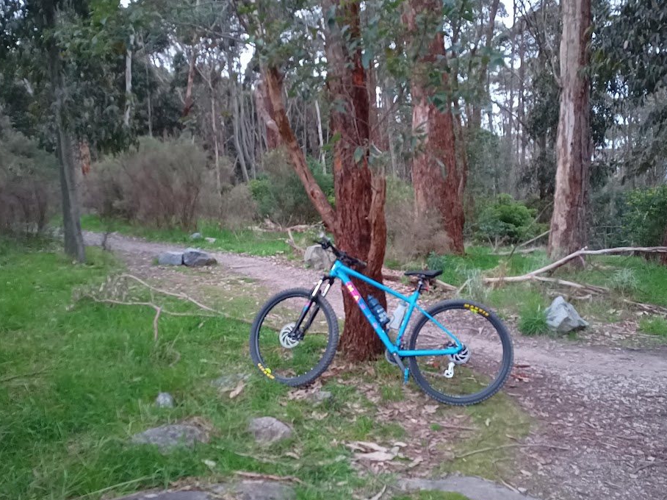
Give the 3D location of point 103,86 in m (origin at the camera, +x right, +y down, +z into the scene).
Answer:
(-4.32, -3.06, 12.44)

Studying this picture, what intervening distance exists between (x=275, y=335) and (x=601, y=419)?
2.81 meters

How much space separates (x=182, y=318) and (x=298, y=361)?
7.36 ft

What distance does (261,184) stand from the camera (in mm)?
20685

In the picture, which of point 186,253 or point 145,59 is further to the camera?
point 145,59

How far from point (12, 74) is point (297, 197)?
8.61 m

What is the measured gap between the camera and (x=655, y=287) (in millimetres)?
9883

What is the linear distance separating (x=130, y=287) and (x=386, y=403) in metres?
4.78

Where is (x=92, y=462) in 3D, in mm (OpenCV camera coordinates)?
(-1369, 1207, 3663)

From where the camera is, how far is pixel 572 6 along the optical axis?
466 inches

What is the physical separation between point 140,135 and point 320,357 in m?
18.4

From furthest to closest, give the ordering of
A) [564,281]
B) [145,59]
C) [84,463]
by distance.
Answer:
[145,59] > [564,281] > [84,463]

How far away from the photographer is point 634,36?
33.6ft

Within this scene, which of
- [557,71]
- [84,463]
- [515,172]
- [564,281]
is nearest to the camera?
[84,463]

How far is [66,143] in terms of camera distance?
39.7ft

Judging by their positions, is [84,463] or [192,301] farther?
[192,301]

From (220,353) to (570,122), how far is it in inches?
336

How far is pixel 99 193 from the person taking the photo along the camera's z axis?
64.4ft

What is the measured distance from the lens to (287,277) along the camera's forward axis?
1104cm

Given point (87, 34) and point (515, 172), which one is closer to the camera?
point (87, 34)

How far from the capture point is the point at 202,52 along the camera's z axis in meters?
30.4

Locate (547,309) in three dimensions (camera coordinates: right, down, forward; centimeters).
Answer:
(250, 70, 758)

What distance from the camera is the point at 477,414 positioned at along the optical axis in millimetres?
4744
